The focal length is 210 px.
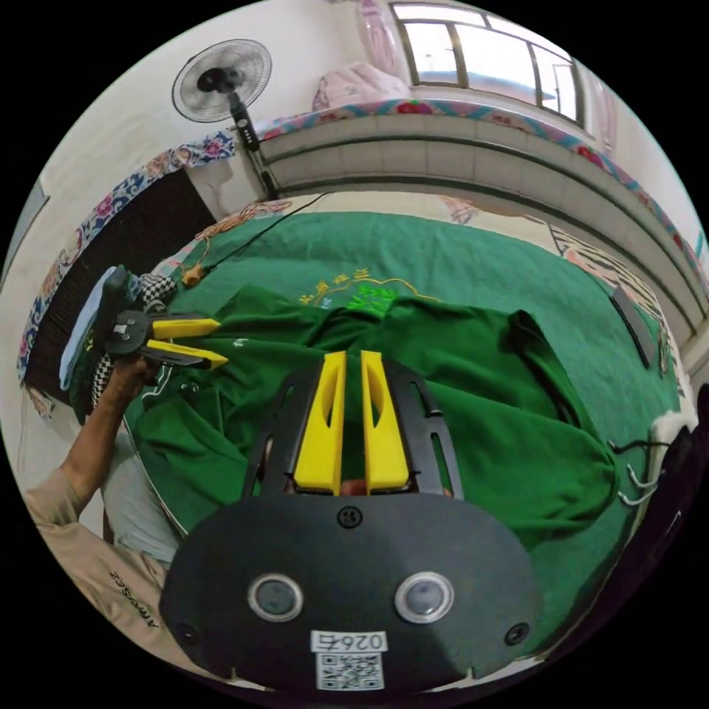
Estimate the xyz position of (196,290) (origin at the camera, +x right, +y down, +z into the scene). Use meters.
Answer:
(-0.507, -0.209, 0.521)

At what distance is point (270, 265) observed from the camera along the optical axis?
0.48 metres

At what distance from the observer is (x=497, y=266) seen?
329mm

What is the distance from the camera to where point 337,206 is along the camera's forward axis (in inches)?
22.70

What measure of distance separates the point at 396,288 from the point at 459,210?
15.78 inches

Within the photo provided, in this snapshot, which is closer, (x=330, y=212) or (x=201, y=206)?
(x=330, y=212)

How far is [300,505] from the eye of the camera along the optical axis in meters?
0.05

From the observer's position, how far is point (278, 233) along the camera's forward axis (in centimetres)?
53.0

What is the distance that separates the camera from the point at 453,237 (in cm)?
38.3

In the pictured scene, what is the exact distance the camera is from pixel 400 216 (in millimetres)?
449

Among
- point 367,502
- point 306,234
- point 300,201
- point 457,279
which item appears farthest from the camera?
point 300,201

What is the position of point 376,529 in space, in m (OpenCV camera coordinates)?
(0.005, 0.043, 0.042)

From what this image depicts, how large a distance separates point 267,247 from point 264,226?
0.17 meters

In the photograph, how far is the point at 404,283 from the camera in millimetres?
352

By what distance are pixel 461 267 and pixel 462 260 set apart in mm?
23

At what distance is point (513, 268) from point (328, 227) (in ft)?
1.48

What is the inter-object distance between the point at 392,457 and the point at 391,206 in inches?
26.61

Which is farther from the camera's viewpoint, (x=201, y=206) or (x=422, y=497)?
(x=201, y=206)

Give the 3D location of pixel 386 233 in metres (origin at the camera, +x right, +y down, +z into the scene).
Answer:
(0.066, -0.283, 0.424)

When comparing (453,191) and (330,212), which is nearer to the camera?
(330,212)

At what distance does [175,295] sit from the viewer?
0.55 m

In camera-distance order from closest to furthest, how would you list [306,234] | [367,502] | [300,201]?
1. [367,502]
2. [306,234]
3. [300,201]

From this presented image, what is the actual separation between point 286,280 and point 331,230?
0.606ft
